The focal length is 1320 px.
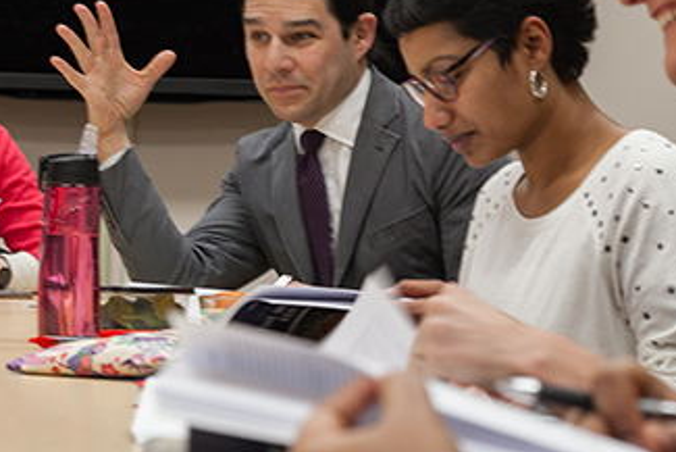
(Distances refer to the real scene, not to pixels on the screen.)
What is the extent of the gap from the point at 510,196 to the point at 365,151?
2.16ft

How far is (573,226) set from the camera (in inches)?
66.1

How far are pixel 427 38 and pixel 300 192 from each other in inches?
30.2

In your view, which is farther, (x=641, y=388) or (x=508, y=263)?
(x=508, y=263)

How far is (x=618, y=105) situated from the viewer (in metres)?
4.11

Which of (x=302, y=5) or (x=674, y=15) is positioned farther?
(x=302, y=5)

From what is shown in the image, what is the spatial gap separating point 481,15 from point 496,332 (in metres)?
0.89

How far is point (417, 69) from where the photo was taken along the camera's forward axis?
1.90 metres

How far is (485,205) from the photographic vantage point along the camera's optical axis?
6.44ft

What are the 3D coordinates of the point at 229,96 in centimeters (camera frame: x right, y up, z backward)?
(-31, 37, -387)

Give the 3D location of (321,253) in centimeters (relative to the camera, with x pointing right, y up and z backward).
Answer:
(-3, -5, -257)

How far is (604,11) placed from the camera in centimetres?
411

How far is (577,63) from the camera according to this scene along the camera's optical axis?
1.86 meters

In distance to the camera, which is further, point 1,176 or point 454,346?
point 1,176

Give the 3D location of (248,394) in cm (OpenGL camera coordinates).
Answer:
(-4, -9, -68)

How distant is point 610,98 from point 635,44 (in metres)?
0.19

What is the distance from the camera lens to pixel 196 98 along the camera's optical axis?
3888mm

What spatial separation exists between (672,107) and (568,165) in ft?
8.06

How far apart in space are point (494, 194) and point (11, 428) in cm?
99

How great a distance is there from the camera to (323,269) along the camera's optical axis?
101 inches

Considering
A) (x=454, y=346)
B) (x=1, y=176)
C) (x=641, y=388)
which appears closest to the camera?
(x=641, y=388)

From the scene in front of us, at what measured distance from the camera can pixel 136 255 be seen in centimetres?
254

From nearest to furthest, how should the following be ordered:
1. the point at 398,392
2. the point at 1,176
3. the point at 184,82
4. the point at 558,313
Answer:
1. the point at 398,392
2. the point at 558,313
3. the point at 1,176
4. the point at 184,82
